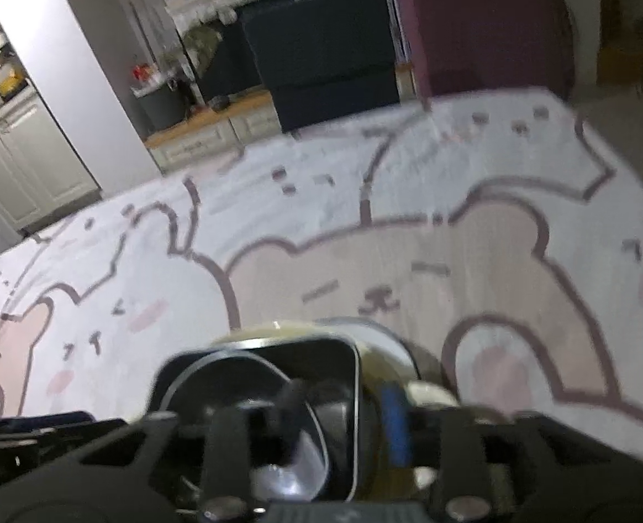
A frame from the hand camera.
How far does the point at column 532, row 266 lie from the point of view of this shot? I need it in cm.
~32.9 cm
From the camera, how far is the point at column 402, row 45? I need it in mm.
~1809 mm
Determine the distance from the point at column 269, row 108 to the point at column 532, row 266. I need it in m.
~1.972 m
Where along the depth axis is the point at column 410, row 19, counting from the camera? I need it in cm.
~155.2 cm
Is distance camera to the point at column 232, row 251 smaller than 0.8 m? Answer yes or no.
Yes
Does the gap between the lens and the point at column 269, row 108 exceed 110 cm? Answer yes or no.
Yes
